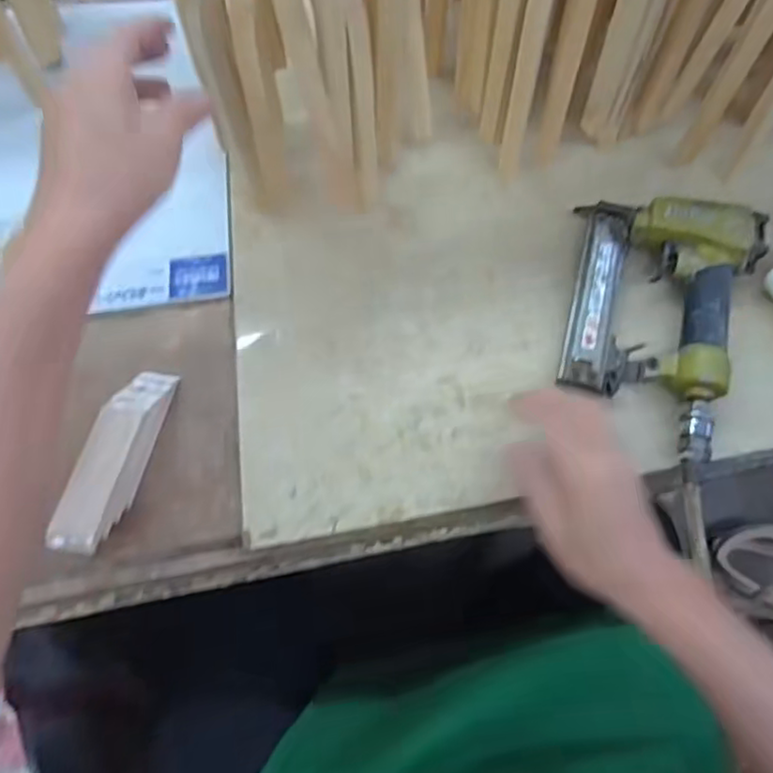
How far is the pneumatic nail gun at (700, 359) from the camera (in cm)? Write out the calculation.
Edge pixels: (685, 198), (687, 459)
True size ≈ 20.6 cm
Size in the image = √((687 − 685)² + (459 − 198)²) = 261 px
Focal length ≈ 640 px
Depth = focal length × true size ÷ size in the image = 640 × 20.6 ÷ 261 = 50.5 cm
